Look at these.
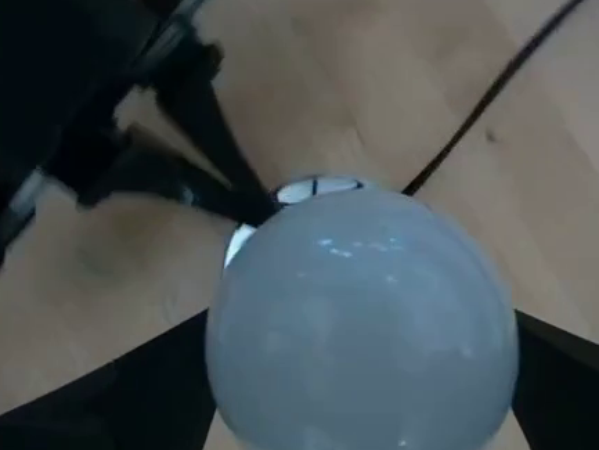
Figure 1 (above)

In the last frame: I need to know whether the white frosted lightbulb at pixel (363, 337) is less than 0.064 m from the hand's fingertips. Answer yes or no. Yes
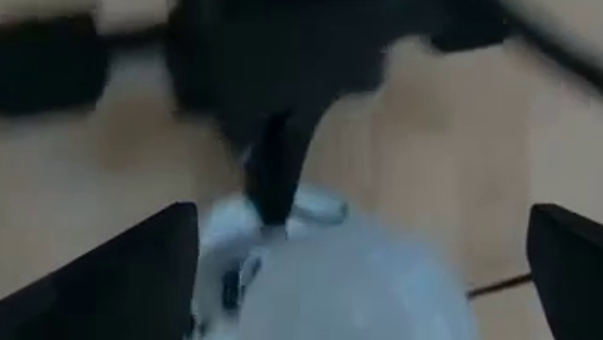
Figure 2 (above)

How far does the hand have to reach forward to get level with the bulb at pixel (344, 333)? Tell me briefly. 0.011 m ahead.
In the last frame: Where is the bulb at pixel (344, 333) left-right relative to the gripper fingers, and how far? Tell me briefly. For the bulb at pixel (344, 333): 0.002 m left.
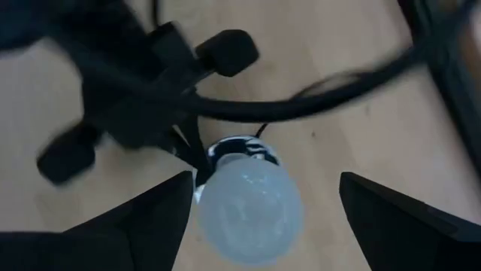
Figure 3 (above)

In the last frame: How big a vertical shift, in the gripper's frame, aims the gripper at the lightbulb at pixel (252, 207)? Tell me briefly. Looks like 0.021 m down.
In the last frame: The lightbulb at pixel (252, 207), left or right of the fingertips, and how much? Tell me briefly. Roughly 0.006 m left.
